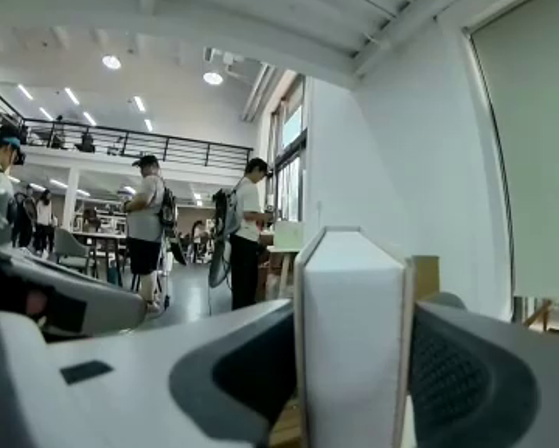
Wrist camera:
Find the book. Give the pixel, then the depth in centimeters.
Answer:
<350, 381>, 8.4 cm
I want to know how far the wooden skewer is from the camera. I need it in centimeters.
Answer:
I don't see any wooden skewer in this image.
